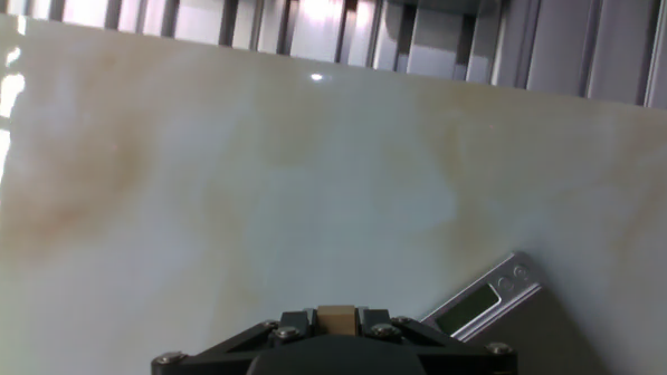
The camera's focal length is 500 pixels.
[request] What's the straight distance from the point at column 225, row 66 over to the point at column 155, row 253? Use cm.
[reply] 14
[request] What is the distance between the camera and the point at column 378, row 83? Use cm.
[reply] 34
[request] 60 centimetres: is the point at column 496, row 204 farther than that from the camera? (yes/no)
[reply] no
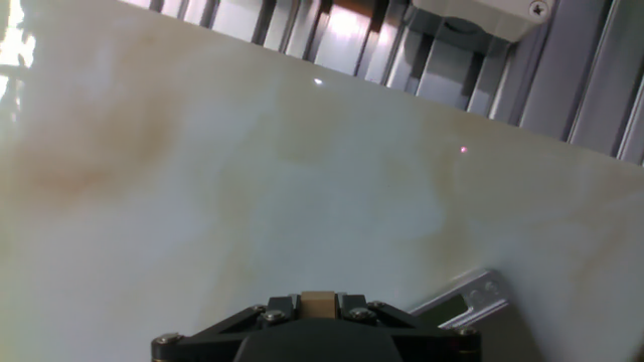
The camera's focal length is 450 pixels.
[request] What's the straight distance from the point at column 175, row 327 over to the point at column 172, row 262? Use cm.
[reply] 5
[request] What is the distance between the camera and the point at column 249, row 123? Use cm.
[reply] 34
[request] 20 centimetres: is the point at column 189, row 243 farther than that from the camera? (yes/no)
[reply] yes
